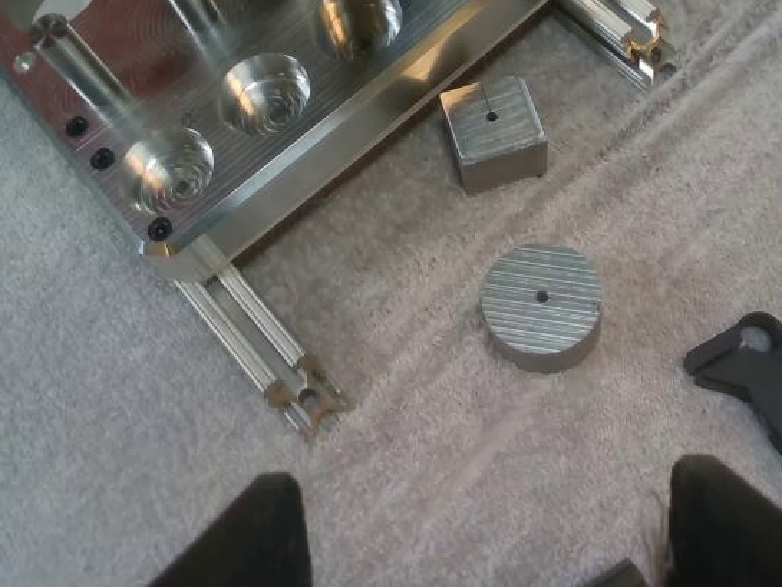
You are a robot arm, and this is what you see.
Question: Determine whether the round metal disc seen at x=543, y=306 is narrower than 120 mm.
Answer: Yes.

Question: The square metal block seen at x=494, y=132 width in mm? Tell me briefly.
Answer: 41 mm or so.

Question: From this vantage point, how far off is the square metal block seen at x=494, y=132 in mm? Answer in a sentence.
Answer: I'd say 388 mm.

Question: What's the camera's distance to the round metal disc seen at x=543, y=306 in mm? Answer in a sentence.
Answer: Its depth is about 355 mm.

